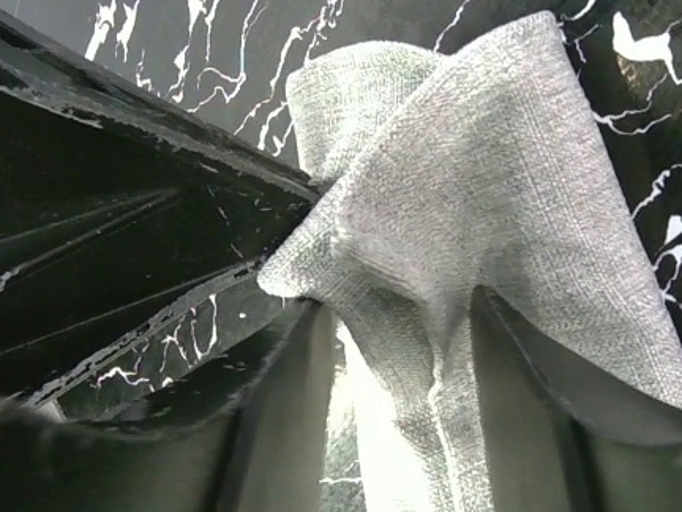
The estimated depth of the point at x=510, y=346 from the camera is 10.0 cm.
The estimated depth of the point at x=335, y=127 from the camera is 14.5 cm.
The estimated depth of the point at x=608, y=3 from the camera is 13.7 cm.
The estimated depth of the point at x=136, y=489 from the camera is 5.1 cm.
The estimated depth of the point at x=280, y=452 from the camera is 8.9 cm.
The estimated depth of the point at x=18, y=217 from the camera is 10.0 cm.
